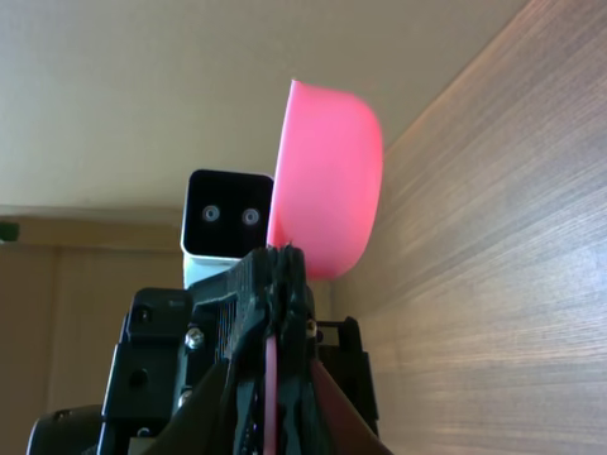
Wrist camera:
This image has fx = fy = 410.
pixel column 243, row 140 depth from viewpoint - 66.3 centimetres
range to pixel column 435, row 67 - 56.3 centimetres
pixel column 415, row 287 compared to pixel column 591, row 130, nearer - pixel column 591, row 130
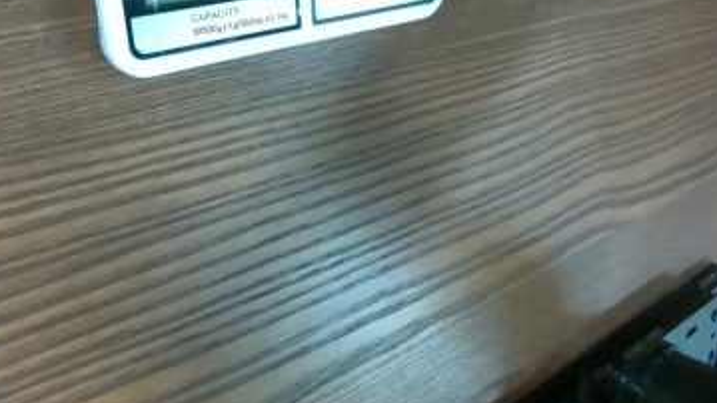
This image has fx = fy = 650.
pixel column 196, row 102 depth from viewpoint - 23.5 centimetres
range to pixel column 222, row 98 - 24.1 centimetres
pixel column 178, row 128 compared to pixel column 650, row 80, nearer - pixel column 178, row 128
